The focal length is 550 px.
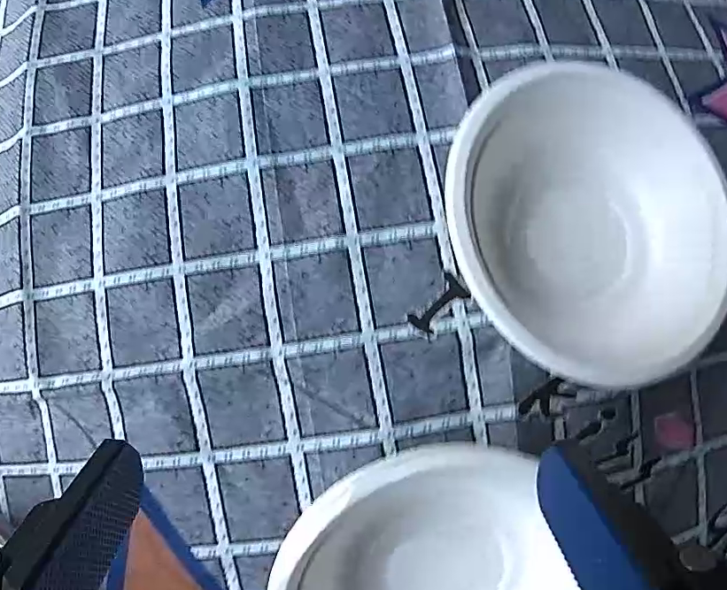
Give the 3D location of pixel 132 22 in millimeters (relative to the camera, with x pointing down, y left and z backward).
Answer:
(-150, 125, -251)

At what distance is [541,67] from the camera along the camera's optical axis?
0.201 metres

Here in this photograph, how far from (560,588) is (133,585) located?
0.188m

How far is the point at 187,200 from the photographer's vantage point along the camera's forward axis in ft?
0.779

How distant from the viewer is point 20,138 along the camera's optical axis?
234 millimetres

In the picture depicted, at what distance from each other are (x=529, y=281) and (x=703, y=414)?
4.57 inches

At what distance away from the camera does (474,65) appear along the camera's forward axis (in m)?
0.248

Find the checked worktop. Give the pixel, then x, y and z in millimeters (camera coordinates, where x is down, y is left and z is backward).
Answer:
[193, 244], at (-23, 76, -235)

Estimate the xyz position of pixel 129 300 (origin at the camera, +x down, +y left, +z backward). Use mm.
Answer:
(2, 105, -230)

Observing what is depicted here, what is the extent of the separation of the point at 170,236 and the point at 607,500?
0.208m

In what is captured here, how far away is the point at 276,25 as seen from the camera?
0.250 m

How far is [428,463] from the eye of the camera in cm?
17.2

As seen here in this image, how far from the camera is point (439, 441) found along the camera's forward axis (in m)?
0.224

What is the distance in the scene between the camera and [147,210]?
23.6 cm

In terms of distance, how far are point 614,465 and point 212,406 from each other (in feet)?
0.599
